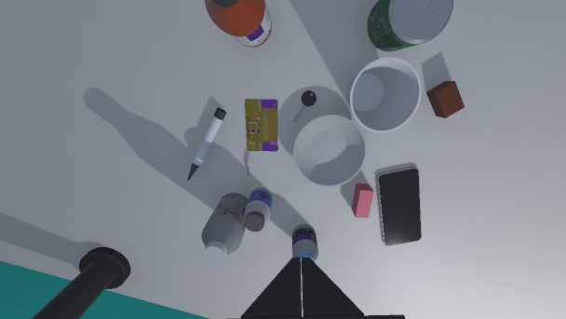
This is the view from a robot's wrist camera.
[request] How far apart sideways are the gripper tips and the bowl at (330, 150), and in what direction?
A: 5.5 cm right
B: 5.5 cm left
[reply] A: 5.5 cm right
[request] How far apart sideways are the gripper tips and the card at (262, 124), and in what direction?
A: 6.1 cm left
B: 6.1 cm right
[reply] A: 6.1 cm left
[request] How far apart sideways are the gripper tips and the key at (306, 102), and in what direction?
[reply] 1.4 cm right
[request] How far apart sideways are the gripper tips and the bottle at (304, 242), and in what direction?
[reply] 1.1 cm right
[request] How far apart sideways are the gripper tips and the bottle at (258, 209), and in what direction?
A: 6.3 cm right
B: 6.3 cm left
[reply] B: 6.3 cm left
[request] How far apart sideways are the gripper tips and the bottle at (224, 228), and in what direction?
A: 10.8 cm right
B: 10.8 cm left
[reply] B: 10.8 cm left
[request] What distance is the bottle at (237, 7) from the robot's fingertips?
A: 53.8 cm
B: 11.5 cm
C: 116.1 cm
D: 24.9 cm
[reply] D: 24.9 cm
